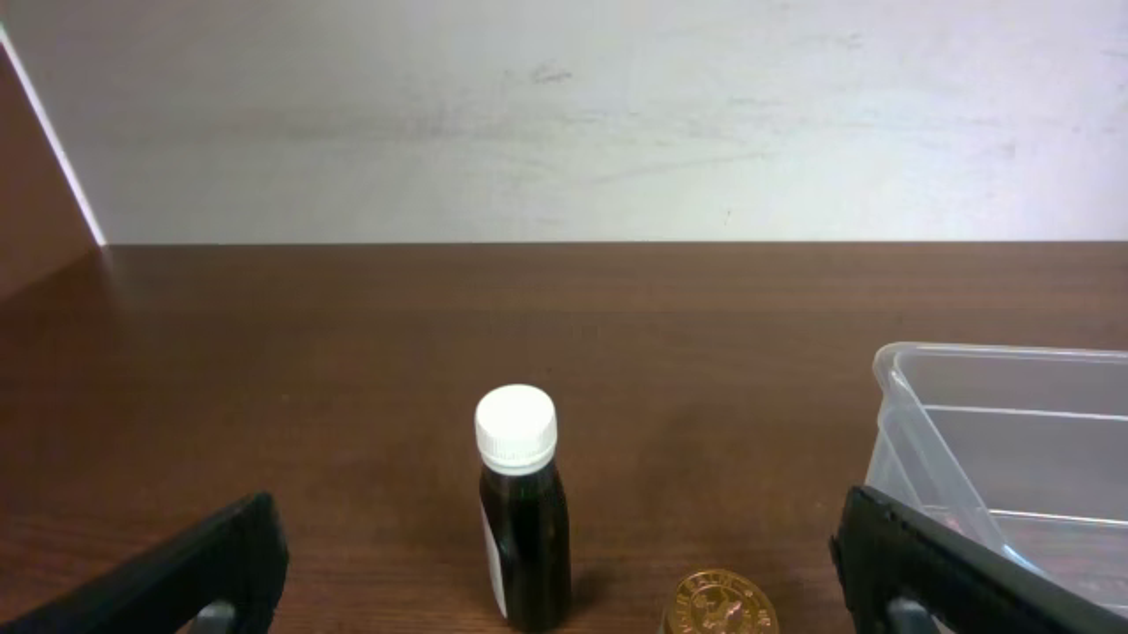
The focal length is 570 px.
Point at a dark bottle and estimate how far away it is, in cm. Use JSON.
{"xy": [515, 416], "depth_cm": 20.8}
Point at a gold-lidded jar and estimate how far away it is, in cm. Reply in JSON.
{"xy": [718, 604], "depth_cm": 20.5}
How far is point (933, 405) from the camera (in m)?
0.271
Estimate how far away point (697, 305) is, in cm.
50.2
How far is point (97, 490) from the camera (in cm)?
32.7
